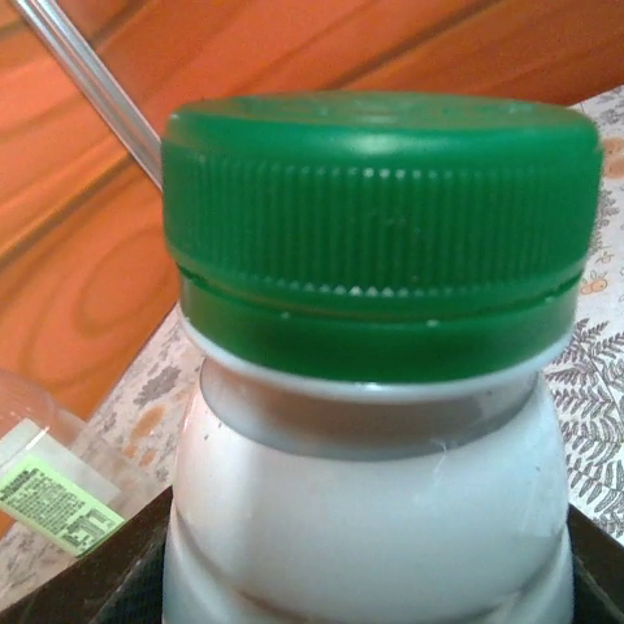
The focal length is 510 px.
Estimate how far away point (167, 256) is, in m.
0.778
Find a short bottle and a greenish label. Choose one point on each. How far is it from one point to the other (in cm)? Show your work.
Short bottle: at (5, 441), depth ~ 27.7 cm
Greenish label: at (43, 499), depth ~ 28.7 cm
Difference in the image plane ~ 3.9 cm
Depth difference = 28.7 - 27.7 = 1.0 cm
Distance = sqrt(difference in the image plane**2 + depth difference**2) = sqrt(3.9**2 + 1.0**2) = 4.0 cm
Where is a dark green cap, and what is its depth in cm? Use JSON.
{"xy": [362, 237], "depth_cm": 4.3}
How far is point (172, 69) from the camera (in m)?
0.676
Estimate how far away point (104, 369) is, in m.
0.654
